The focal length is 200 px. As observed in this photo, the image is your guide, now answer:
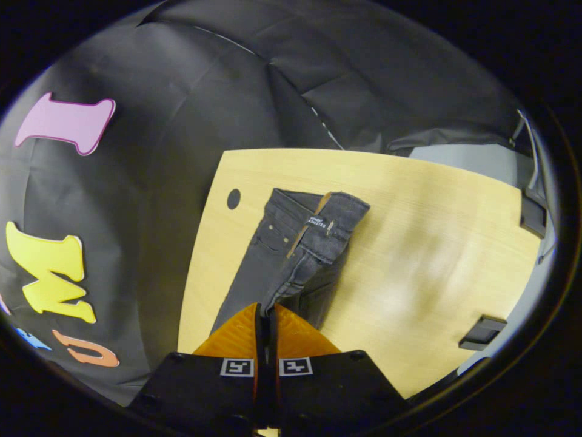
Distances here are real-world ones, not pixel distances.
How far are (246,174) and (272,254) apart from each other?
239 mm

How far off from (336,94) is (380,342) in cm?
85.0

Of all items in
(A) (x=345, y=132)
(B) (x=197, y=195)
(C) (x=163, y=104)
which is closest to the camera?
(C) (x=163, y=104)

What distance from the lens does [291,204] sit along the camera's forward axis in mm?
333

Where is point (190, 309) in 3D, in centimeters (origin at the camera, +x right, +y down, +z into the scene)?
(-33.9, 36.1, 53.3)

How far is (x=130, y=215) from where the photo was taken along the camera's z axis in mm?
354

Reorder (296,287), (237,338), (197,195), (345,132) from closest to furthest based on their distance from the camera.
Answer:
(237,338) < (296,287) < (197,195) < (345,132)

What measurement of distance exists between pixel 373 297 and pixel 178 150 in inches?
22.37

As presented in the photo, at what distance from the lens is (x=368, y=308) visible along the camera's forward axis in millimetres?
233

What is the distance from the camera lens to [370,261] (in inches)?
9.85

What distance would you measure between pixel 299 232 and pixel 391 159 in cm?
19.9

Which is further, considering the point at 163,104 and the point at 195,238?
the point at 195,238

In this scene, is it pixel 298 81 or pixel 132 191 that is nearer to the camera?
pixel 132 191

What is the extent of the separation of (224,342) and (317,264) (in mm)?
97

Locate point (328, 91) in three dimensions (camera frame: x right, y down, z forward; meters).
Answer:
(0.168, -0.554, 0.588)

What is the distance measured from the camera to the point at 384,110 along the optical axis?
64.1 centimetres

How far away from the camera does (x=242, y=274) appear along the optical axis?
393mm

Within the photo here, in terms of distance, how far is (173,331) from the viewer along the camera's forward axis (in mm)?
547

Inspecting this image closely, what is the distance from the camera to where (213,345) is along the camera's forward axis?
7.3cm

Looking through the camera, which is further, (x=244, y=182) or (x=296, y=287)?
(x=244, y=182)

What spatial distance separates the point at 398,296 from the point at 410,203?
143mm

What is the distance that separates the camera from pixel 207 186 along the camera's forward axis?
1.796 ft

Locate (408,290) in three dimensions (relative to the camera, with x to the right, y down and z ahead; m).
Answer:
(0.161, 0.104, 0.206)
